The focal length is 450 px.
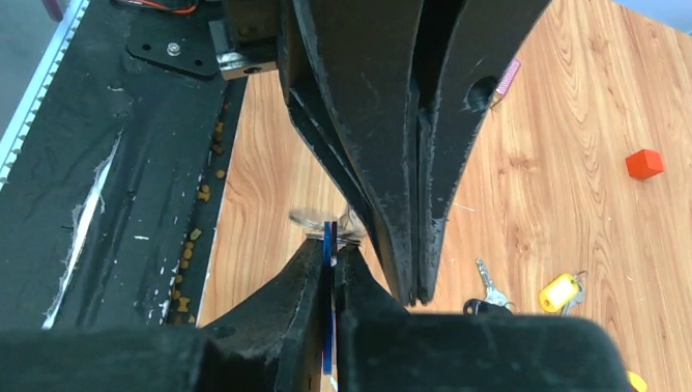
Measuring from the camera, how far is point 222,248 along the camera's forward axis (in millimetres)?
320

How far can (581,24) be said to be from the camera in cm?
58.7

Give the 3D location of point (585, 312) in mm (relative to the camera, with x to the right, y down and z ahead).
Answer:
(224, 109, 410)

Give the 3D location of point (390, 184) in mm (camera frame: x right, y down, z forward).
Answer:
(11, -3, 107)

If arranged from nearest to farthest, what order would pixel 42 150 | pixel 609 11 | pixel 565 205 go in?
pixel 42 150, pixel 565 205, pixel 609 11

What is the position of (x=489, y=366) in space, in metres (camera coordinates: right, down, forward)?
(0.010, 0.012, 0.032)

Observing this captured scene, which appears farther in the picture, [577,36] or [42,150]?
[577,36]

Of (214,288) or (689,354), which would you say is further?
(689,354)

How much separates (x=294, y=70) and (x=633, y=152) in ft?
1.778

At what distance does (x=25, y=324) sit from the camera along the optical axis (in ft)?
0.853

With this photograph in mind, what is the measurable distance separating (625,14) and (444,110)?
0.710 m

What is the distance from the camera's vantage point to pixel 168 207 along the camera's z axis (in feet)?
1.040

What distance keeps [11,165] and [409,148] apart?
299mm

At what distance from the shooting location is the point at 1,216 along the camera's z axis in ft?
0.904

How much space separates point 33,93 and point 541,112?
1.556ft

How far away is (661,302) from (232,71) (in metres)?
0.497

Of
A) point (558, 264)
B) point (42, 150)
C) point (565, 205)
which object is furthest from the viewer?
point (565, 205)

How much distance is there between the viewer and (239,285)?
12.39 inches

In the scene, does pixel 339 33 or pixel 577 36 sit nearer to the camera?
pixel 339 33

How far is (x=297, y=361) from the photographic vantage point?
0.064 meters

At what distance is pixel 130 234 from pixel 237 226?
72 mm

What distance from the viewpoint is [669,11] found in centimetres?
70.8

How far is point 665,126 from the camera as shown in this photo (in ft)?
1.864
